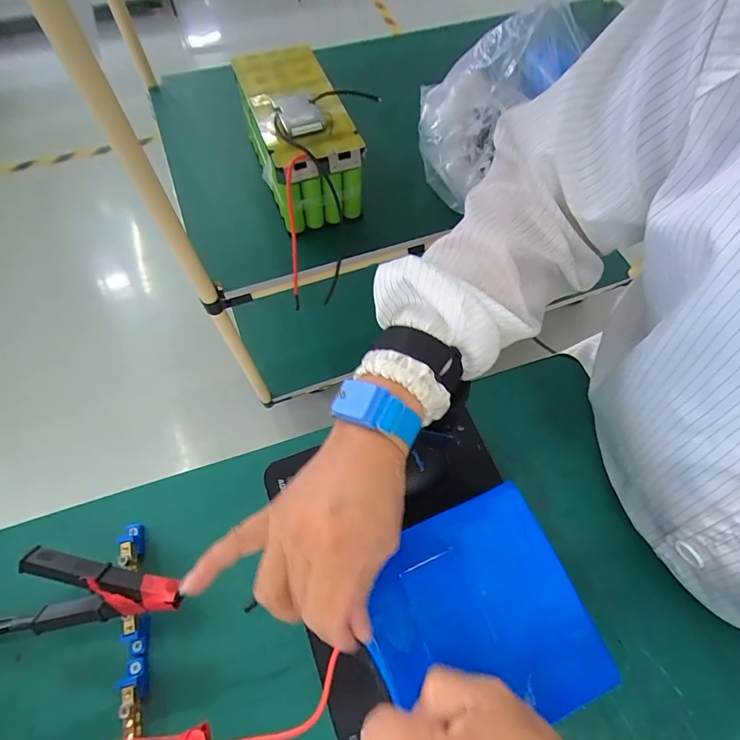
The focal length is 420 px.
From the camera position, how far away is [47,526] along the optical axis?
1.187 feet

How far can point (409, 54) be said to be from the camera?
1070 mm

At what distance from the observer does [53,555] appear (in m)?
0.31

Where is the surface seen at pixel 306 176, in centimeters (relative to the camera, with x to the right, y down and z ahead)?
(-9.3, -28.3, 62.2)

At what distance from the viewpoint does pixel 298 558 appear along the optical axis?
23.2 cm

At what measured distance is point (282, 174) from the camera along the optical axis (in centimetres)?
61.3

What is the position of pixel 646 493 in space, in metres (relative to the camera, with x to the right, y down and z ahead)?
(0.205, 0.091, 0.315)

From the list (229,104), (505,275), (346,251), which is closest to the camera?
(505,275)

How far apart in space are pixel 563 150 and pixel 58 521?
47.9 centimetres

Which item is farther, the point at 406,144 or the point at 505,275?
the point at 406,144

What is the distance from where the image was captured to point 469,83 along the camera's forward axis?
0.73m

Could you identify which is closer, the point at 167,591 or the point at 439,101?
the point at 167,591

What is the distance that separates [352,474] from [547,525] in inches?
9.19

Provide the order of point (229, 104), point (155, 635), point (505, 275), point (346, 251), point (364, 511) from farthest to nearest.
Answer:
point (229, 104), point (346, 251), point (155, 635), point (505, 275), point (364, 511)

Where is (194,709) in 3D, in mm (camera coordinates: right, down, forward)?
(-132, 256, 320)

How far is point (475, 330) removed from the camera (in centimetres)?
29.2

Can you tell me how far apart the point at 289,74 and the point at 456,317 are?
63.7 cm

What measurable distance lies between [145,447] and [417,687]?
1.15 m

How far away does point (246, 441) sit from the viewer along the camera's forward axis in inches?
47.61

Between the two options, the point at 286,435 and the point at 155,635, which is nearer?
the point at 155,635

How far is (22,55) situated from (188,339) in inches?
47.00

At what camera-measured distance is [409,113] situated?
107.9 cm

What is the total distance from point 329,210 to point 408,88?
0.58 metres
